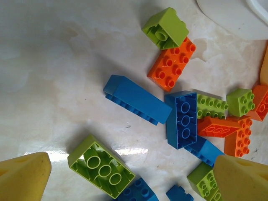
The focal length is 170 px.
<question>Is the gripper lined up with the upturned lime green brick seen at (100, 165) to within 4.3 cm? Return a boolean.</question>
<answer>False</answer>
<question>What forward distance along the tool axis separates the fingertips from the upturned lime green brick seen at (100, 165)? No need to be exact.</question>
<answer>Around 5 cm</answer>
